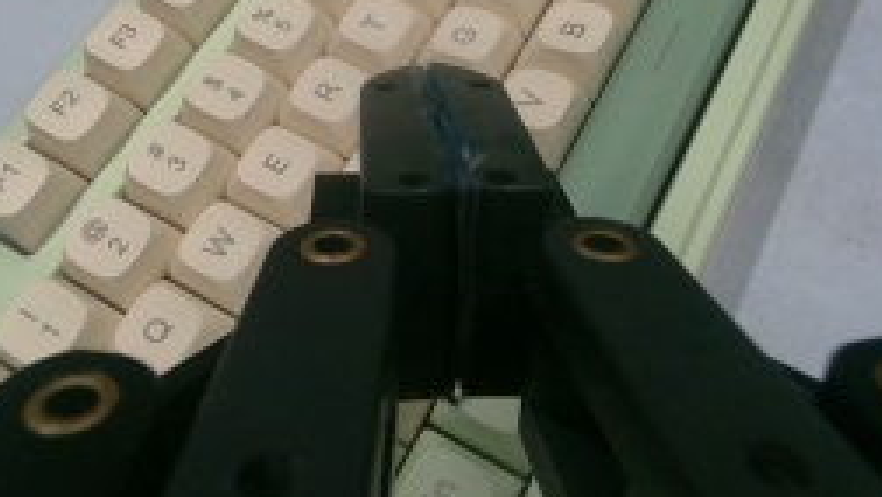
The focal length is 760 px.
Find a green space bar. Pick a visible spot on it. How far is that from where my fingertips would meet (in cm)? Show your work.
Where the fingertips would meet: at (418, 149), depth ≈ 10.8 cm
Green space bar: at (635, 134), depth ≈ 13.9 cm
Ahead = object depth - fingertip depth = 13.9 - 10.8 = 3.1 cm
Right of the fingertips ≈ 4.1 cm
Down from the fingertips ≈ -0.4 cm
Distance = sqrt(ahead^2 + right^2 + down^2) = sqrt(3.1^2 + 4.1^2 + (-0.4)^2) = 5.2 cm
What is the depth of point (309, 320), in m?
0.067
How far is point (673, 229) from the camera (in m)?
0.135
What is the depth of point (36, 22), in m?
0.229
